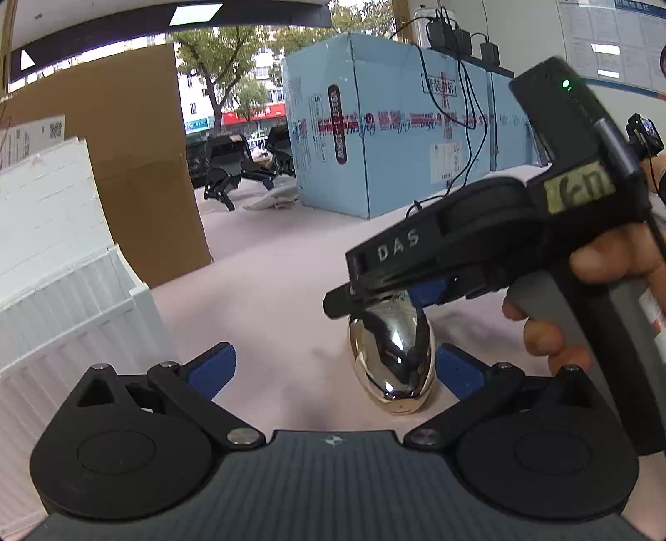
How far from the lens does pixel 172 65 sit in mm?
232

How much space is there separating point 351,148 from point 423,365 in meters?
0.333

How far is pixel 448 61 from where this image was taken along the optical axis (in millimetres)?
416

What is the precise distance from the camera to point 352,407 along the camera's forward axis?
16.8 cm

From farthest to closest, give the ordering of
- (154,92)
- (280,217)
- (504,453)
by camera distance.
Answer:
(280,217)
(154,92)
(504,453)

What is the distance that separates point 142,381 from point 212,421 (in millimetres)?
38

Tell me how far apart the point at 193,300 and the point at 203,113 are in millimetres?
2749

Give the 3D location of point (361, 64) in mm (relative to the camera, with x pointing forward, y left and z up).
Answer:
(322, -34, 254)

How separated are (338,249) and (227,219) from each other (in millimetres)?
166

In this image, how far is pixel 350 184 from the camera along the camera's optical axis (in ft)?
1.421

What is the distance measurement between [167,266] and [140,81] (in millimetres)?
217

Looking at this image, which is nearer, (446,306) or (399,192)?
(446,306)

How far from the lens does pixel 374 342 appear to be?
15.2 centimetres

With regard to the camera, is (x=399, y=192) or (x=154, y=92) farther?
(x=399, y=192)

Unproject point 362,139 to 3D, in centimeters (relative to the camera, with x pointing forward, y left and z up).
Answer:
(38.4, -3.8, 17.4)

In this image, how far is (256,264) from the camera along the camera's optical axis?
30.0cm

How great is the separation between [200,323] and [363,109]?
0.318 meters

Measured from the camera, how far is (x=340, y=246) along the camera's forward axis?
0.351 metres

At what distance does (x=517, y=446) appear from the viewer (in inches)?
1.98

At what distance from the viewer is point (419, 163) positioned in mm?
482

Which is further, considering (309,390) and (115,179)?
(115,179)

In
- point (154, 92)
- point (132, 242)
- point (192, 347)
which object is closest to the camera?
point (192, 347)

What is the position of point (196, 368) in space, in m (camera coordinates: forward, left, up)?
(0.101, 0.050, -0.035)
